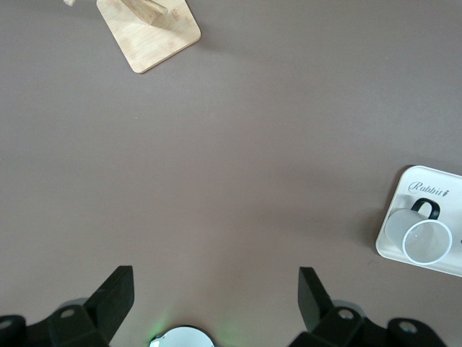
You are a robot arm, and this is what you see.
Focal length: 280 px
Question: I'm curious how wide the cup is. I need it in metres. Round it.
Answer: 0.09

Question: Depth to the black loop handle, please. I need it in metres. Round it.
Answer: 0.55

